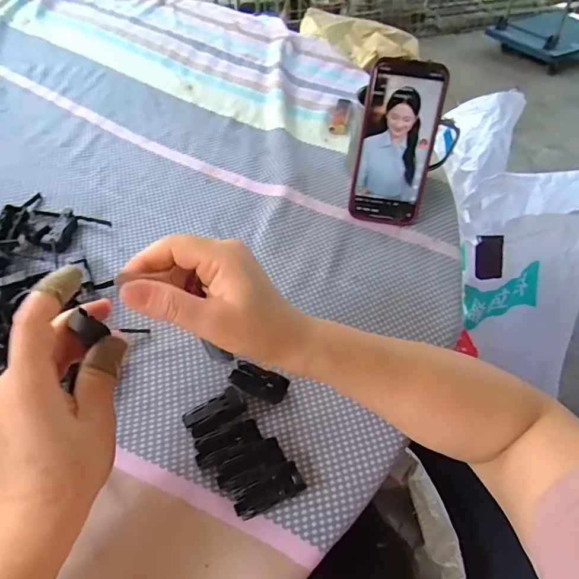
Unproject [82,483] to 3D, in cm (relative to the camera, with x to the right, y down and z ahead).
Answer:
(-10.2, 9.6, 21.8)

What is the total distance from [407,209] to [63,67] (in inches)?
22.46

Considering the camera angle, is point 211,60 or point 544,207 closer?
point 211,60

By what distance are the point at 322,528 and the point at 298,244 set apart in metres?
0.263

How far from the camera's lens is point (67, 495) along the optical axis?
0.697ft

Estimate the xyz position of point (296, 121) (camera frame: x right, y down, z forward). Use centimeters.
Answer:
(1.0, -23.5, 61.7)

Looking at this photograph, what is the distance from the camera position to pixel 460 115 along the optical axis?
1.122 metres

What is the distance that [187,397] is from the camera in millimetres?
346

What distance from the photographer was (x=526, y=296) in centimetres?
96.5

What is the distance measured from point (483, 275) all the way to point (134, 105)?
0.693m

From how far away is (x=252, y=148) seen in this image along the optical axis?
1.838 feet

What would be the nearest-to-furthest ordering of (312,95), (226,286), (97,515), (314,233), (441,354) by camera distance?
(226,286), (97,515), (441,354), (314,233), (312,95)

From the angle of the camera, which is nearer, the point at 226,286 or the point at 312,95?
the point at 226,286

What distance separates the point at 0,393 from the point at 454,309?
366 mm

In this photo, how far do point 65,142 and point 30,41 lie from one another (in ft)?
1.011

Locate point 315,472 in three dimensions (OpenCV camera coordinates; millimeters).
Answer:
(19, 131, 315)

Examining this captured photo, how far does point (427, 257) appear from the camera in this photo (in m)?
0.461

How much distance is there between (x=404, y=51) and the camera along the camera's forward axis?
2340 millimetres

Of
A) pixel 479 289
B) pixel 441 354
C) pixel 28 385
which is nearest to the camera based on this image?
pixel 28 385

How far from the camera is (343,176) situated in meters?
0.531

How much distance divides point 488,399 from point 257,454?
0.567ft

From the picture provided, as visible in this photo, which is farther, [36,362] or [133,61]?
[133,61]

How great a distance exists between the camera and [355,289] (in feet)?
1.399
